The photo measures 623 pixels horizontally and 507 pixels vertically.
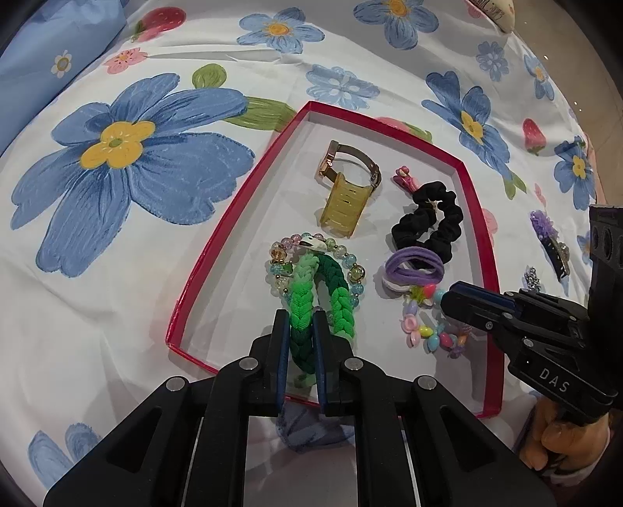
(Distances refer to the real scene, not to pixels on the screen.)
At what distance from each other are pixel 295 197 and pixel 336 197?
3.6 centimetres

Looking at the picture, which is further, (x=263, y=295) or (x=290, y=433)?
(x=263, y=295)

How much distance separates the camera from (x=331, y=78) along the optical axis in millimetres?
285

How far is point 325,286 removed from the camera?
5.92 inches

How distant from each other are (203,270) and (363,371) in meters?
0.10

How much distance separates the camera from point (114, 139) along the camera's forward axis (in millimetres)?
166

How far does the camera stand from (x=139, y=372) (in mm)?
98

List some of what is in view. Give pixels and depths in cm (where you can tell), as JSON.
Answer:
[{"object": "red tray", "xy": [218, 250], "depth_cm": 13.8}, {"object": "green braided bracelet", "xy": [308, 287]}, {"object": "beaded bracelet", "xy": [278, 269]}]

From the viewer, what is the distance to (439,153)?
245mm

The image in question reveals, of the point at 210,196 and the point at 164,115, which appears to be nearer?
the point at 210,196

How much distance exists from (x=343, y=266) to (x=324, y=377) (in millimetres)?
96

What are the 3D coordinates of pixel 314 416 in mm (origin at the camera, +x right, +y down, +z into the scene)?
(8, 86, 109)

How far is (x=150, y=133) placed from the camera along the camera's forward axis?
0.582 ft

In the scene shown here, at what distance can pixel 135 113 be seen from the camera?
184 mm

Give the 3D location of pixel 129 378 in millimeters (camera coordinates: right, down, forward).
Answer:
(-93, 66, 94)

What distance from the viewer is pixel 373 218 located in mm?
193

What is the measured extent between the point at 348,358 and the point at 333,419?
0.06 metres

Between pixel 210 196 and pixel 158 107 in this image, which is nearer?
pixel 210 196
